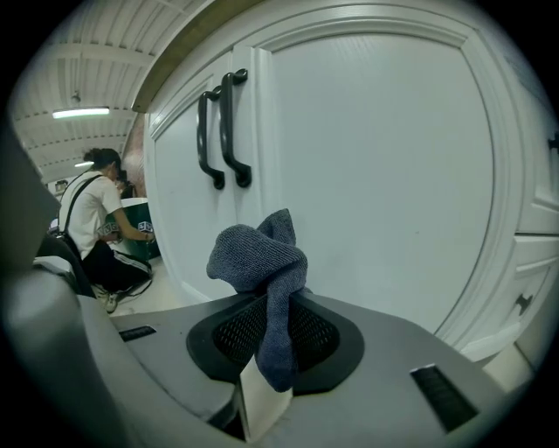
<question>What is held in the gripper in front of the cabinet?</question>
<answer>A dark blue-grey cloth</answer>
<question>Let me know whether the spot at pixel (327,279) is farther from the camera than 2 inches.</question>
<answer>yes</answer>
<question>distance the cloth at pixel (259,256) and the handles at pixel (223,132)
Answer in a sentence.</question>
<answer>It's about 4.0 inches.</answer>
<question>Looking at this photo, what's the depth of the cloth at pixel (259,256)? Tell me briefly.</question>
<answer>Around 3.4 inches.</answer>
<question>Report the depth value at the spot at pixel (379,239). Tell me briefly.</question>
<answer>Roughly 3.3 inches from the viewpoint.</answer>
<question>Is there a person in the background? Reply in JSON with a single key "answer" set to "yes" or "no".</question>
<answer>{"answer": "yes"}</answer>
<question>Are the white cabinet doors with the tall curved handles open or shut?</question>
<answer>Shut</answer>
